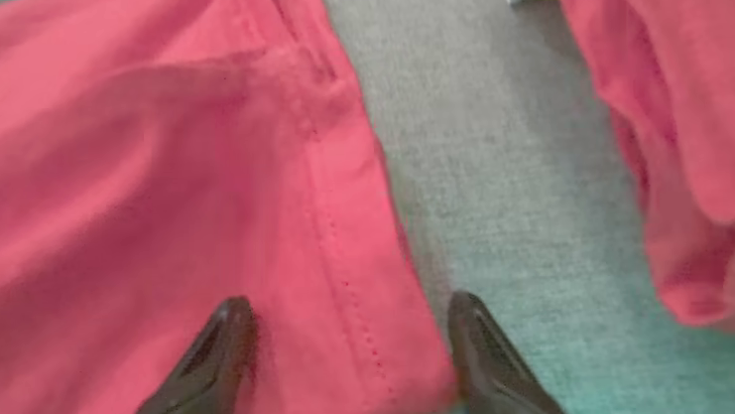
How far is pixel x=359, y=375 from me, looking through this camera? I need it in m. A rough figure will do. Around 0.09 m.
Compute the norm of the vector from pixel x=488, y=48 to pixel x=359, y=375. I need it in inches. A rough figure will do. Around 4 in.
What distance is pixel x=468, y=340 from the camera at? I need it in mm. Around 88 mm.
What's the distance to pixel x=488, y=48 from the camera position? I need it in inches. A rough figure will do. Around 6 in.
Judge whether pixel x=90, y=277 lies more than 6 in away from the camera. No.
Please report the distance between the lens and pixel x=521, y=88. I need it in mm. Around 141 mm.
